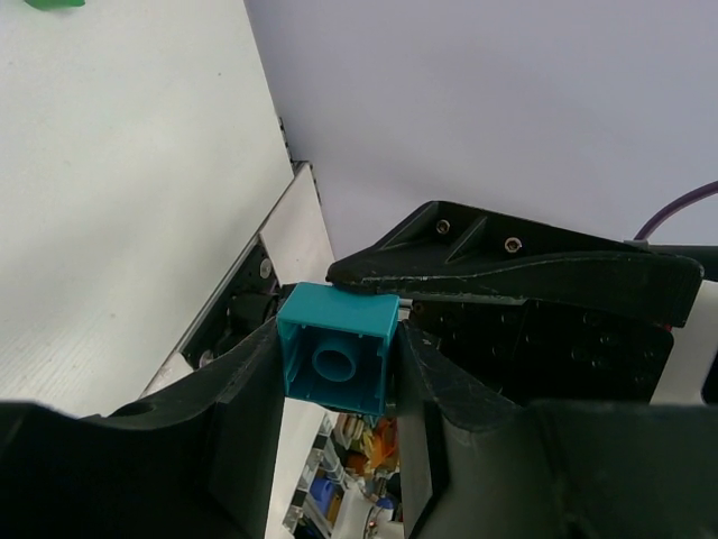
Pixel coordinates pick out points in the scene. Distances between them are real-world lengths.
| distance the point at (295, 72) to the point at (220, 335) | 39 centimetres |
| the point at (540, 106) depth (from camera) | 56 centimetres |
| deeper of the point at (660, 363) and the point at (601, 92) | the point at (601, 92) |
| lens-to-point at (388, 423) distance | 333 centimetres |
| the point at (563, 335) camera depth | 17 centimetres |
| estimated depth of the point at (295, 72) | 64 centimetres |
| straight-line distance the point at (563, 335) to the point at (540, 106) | 49 centimetres |
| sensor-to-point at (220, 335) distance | 56 centimetres |
